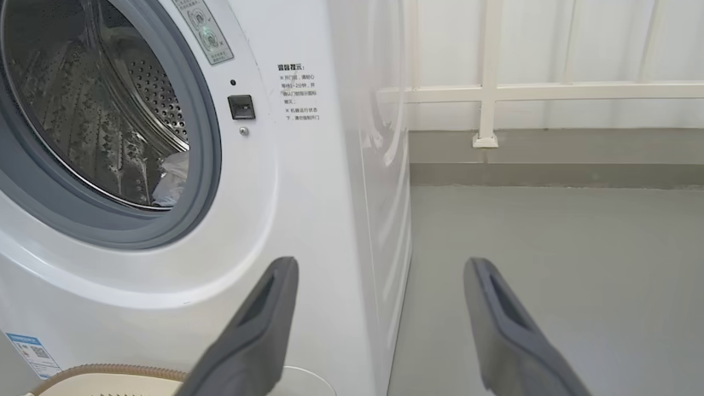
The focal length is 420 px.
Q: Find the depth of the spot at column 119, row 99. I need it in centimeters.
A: approx. 70.0 centimeters
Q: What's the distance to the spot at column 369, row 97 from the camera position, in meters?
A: approx. 0.410 meters
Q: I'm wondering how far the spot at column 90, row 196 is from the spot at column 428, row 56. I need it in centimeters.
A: approx. 78.7 centimeters
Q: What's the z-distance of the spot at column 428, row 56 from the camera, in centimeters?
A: approx. 101.6 centimeters
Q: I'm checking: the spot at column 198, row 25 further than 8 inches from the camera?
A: yes
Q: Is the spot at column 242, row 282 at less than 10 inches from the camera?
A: no
